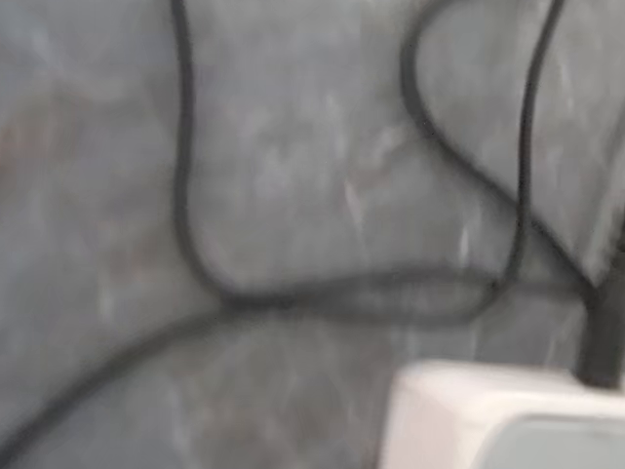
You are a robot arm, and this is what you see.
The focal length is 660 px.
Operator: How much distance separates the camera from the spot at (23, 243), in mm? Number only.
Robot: 87
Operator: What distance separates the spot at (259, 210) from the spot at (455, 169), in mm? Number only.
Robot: 30
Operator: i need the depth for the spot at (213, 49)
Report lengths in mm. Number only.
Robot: 92
